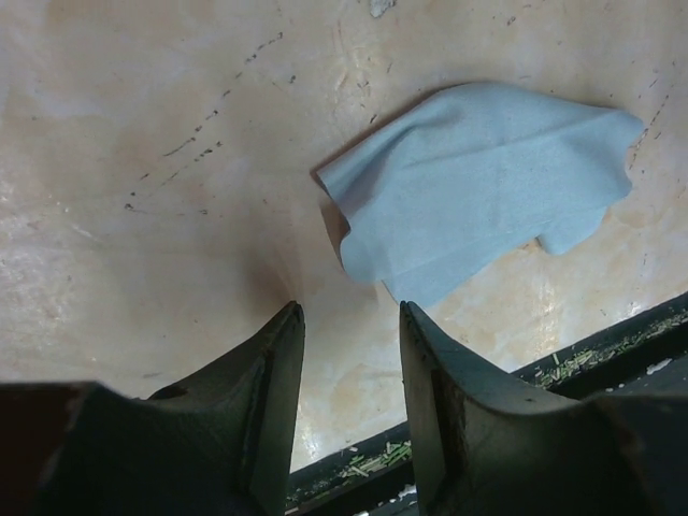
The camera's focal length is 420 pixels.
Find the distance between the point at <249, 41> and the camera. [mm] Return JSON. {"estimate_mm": 118}
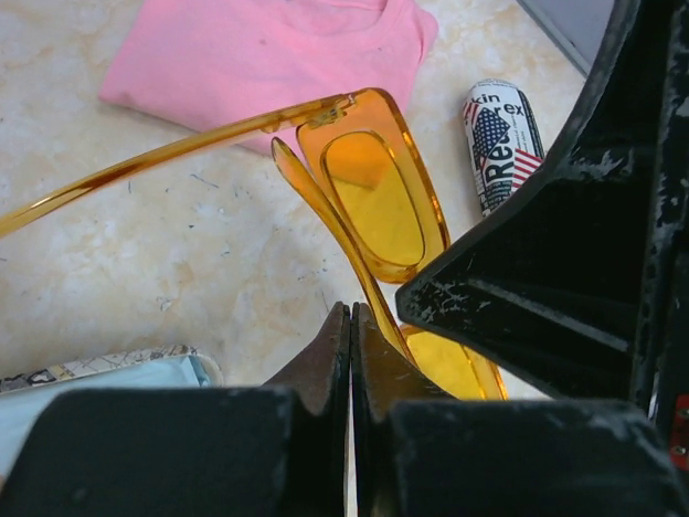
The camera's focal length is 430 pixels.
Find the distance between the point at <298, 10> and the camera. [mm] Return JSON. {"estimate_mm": 372}
